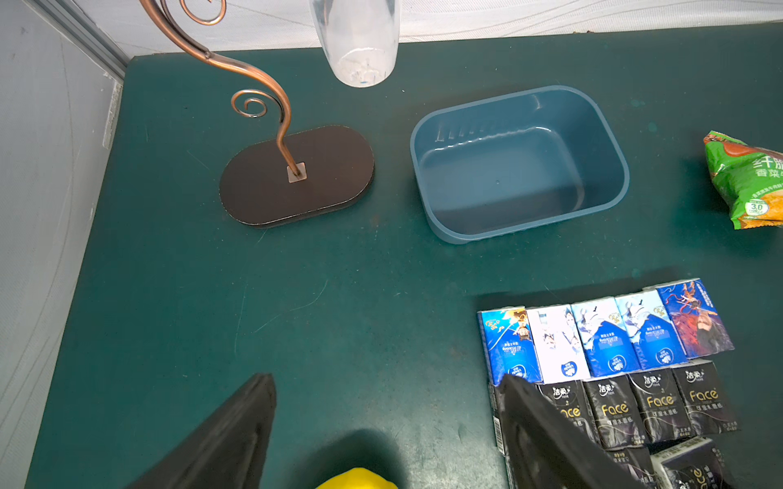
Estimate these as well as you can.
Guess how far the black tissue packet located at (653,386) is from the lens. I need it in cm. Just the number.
29.0
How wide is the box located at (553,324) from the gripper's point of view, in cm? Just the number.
5.0
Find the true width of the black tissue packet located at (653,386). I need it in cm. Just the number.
4.7
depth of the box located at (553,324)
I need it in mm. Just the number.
305
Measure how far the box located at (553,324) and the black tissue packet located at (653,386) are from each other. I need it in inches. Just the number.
4.5
